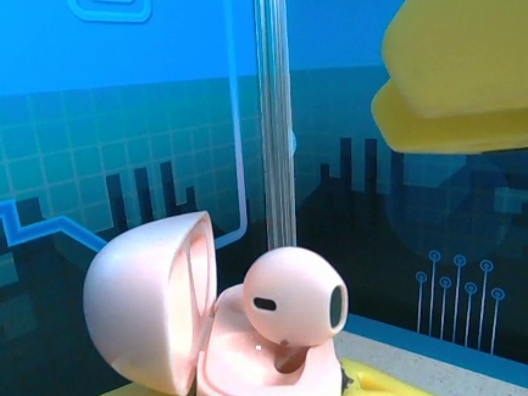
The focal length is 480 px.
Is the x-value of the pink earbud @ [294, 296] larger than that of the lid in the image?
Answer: Yes
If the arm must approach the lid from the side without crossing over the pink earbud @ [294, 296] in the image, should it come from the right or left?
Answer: Left
